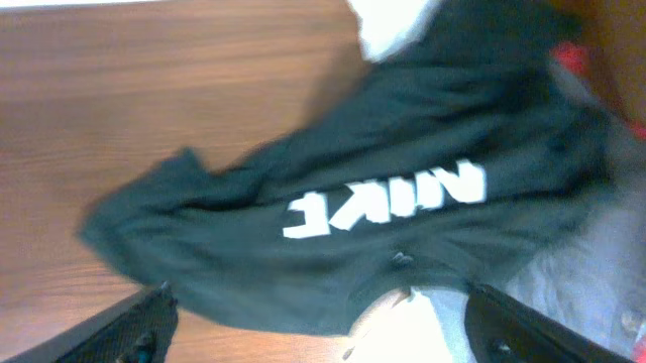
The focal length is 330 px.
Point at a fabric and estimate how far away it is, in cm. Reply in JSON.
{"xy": [442, 177], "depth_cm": 41.2}
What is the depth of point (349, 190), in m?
0.407
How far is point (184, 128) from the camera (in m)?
0.455
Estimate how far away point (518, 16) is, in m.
0.492
